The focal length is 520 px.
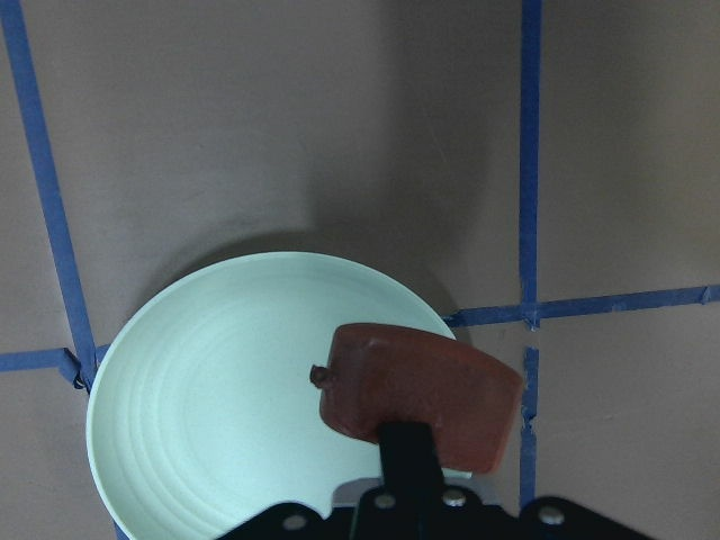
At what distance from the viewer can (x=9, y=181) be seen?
0.825 ft

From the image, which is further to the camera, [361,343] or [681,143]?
[681,143]

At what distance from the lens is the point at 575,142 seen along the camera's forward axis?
0.901 ft

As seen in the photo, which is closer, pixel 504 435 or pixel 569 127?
pixel 504 435

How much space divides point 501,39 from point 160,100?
0.554ft

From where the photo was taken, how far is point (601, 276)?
0.29 metres

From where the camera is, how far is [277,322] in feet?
0.91

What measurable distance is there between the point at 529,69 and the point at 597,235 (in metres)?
0.10

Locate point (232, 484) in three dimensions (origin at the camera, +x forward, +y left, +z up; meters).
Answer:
(0.298, 0.075, -0.121)

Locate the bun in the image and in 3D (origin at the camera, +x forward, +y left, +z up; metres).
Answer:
(422, 394), at (0.158, -0.018, -0.037)

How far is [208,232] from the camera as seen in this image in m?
0.27

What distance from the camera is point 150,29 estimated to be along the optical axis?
241mm

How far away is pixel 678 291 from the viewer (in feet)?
0.99

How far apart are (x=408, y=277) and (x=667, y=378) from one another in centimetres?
17.4

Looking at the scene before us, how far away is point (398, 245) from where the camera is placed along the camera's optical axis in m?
0.28

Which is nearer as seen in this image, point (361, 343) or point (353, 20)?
point (361, 343)

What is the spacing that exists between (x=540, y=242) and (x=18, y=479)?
31.9cm

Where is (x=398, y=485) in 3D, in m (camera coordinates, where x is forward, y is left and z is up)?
(0.122, -0.008, -0.050)
